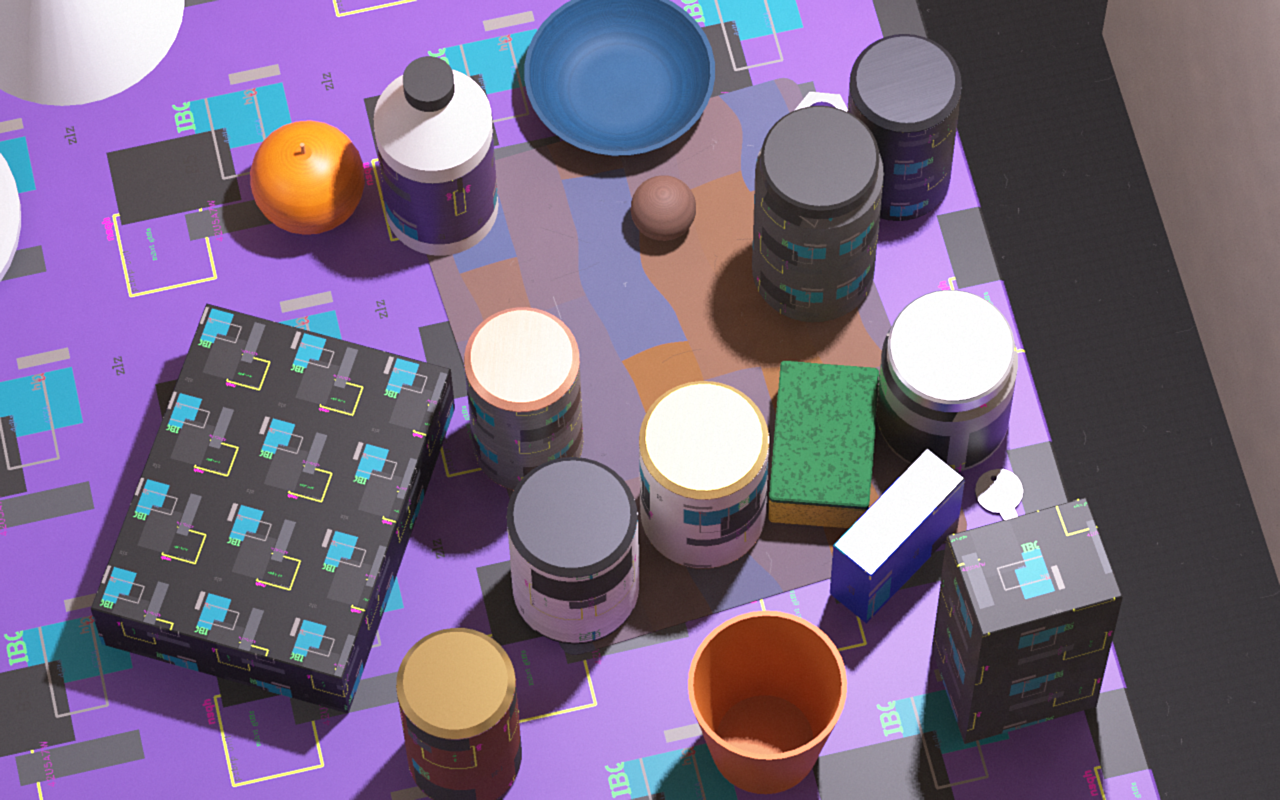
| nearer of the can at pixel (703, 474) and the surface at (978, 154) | The can at pixel (703, 474) |
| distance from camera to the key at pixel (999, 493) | 2.63 m |
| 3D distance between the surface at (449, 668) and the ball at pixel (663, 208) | 0.36 m |
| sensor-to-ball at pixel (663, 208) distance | 2.67 m |
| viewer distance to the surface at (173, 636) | 2.55 m |
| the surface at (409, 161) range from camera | 2.60 m |
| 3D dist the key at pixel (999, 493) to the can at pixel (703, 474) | 0.21 m |
